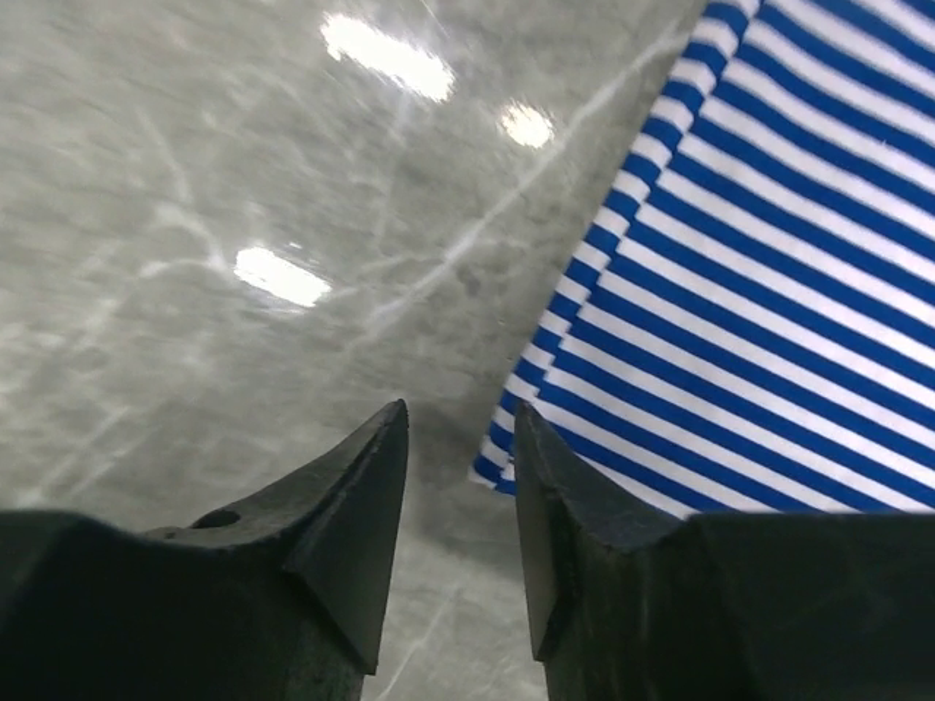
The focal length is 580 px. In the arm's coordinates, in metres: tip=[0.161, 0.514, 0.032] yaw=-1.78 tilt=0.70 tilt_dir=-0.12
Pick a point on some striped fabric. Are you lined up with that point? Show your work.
Striped fabric: at (728, 354)
Spot straight below the gripper: (464, 403)
Gap right in the picture ≈ 0.072 m
Gap up in the picture ≈ 0.015 m
Picture right, in the arm's axes = (cos(yaw), sin(yaw)) = (cos(-1.78), sin(-1.78)) = (-0.208, -0.978)
Picture up, in the arm's axes = (-sin(yaw), cos(yaw)) = (0.978, -0.208)
Move = gap right * picture right + gap up * picture up = 0.072 * (-0.208, -0.978) + 0.015 * (0.978, -0.208) = (0.000, -0.074) m
Target = tip + move = (0.161, 0.514) + (0.000, -0.074) = (0.161, 0.440) m
Distance to move = sqrt(0.000^2 + (-0.074)^2) = 0.074 m
Lined up (within 0.02 m)? 0.074 >= 0.02, so no
